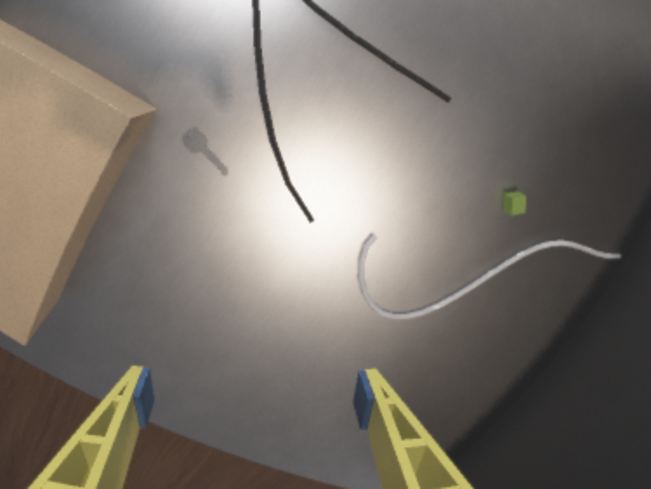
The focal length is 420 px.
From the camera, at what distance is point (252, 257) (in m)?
0.394

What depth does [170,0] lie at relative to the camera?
0.293 meters

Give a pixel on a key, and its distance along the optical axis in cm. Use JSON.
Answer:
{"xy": [200, 146], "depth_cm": 34.3}

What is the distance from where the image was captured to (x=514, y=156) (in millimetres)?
406

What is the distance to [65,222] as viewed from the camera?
0.263 metres

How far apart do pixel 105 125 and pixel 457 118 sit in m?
0.309

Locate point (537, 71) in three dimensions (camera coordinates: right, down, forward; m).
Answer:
(0.227, -0.175, 0.376)

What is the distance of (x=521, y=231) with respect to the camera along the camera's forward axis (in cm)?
44.2

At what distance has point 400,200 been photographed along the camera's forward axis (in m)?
0.400

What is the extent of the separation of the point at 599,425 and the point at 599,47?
1.459 ft

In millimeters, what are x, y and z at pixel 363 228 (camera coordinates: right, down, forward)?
(37, -16, 404)

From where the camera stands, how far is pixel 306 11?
319 mm

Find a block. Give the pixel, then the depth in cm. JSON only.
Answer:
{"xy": [514, 203], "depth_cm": 40.5}

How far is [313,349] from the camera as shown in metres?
0.448
